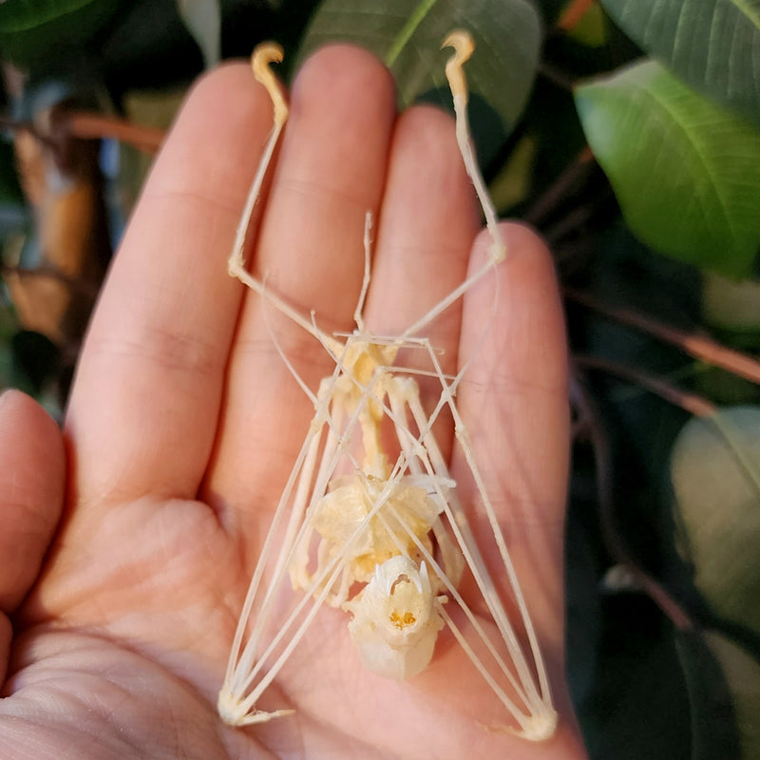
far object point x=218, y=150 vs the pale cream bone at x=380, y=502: Point x=218, y=150
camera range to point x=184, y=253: 18.0 cm
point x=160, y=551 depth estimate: 16.6 cm
